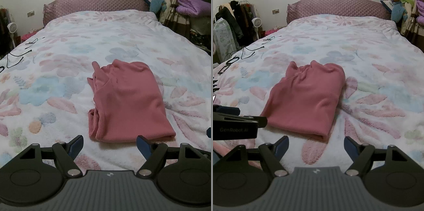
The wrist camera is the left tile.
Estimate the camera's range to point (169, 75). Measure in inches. about 16.9 inches
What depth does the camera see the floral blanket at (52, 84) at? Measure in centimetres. about 38.7 centimetres
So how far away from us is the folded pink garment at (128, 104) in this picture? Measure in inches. about 10.4 inches
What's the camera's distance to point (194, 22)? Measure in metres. about 1.153 metres
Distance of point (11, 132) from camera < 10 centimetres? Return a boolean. false
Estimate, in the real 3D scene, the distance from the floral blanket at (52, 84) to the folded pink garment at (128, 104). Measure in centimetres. about 27.3 centimetres
